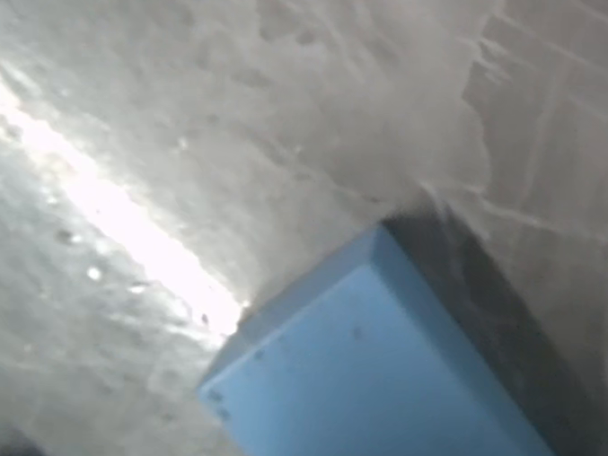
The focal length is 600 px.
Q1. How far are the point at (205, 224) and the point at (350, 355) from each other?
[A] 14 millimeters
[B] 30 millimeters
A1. B

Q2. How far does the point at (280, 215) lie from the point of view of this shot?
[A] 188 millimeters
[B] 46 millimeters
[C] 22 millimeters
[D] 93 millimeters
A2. D

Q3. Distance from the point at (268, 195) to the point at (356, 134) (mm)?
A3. 15 millimeters

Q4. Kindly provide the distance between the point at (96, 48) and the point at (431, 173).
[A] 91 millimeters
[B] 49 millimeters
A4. B

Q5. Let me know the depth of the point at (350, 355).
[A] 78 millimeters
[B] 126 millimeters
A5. A

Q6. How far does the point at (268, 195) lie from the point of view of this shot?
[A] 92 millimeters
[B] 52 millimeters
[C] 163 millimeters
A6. A

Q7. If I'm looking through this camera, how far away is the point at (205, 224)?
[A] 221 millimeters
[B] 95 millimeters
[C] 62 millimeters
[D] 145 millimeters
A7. B

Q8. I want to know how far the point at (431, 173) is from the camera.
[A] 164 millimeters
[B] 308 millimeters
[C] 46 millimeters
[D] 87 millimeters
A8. D

